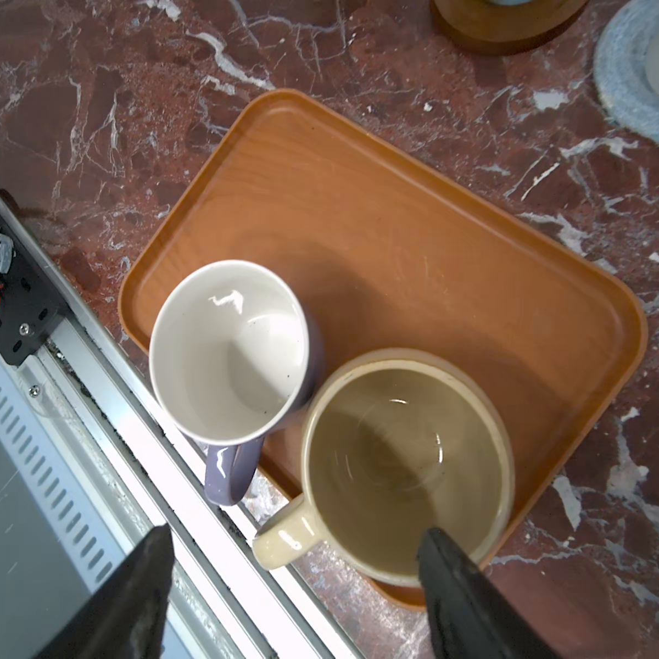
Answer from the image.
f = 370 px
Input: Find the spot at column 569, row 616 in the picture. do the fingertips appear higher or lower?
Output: In the picture, the fingertips appear higher than the spot at column 569, row 616.
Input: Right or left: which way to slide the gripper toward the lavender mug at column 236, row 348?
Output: Looks like left.
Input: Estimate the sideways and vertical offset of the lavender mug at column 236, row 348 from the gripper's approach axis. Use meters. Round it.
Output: Move the gripper 0.04 m left and 0.04 m down.
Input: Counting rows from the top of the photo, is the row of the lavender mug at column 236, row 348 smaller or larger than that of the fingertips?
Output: The row number is smaller for the lavender mug at column 236, row 348.
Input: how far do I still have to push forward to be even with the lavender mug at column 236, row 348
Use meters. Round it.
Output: 0.17 m from the fingertips.
